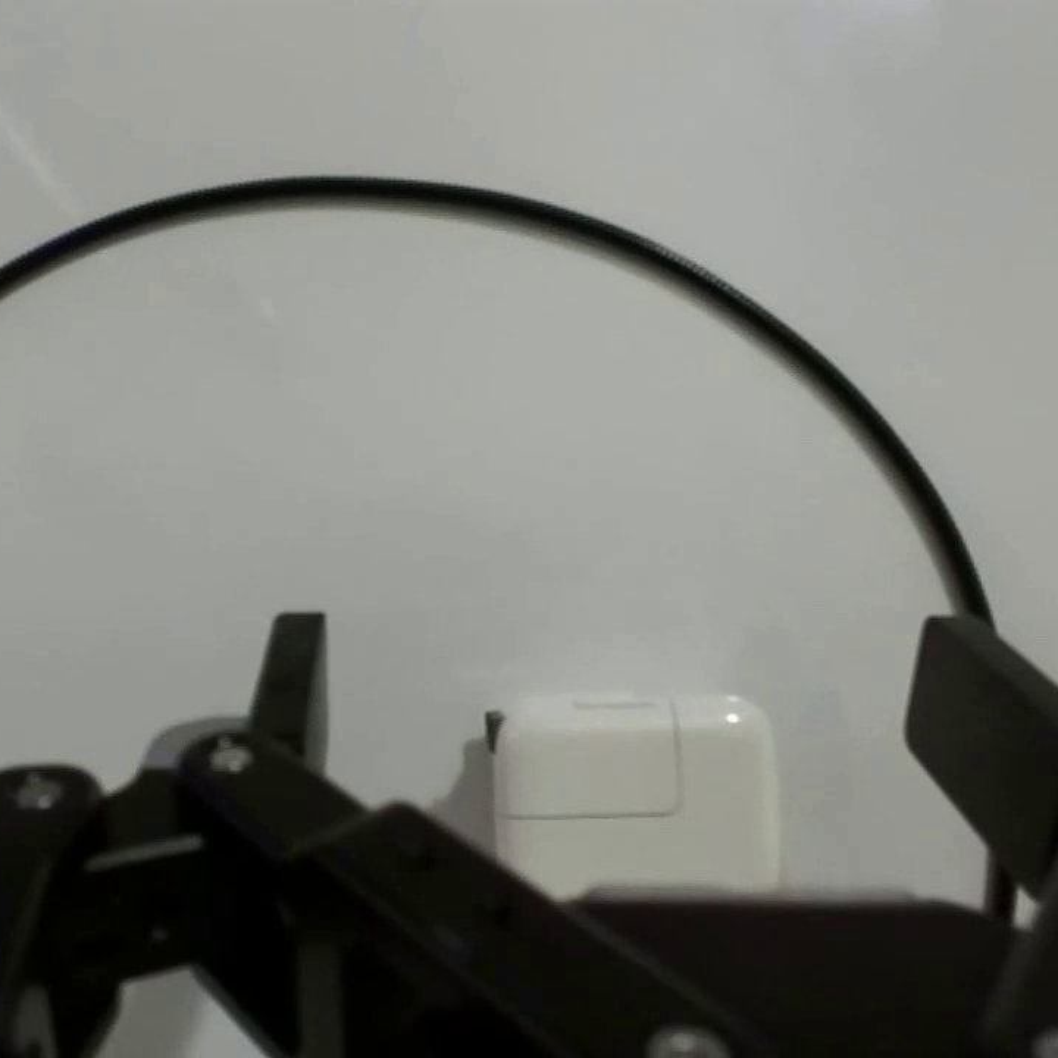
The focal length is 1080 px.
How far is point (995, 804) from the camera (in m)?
0.138
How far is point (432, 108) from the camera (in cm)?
20.8
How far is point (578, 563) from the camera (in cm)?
20.1
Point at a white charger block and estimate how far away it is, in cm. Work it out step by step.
Location: (637, 776)
Endpoints: (495, 798), (775, 789)
Apparent size = sqrt((775 - 495)**2 + (798 - 789)**2) = 280 px
Actual size ~ 4.3 cm
Distance from the camera = focal length * actual size / apparent size = 1080 * 4.3 / 280 = 16.6 cm
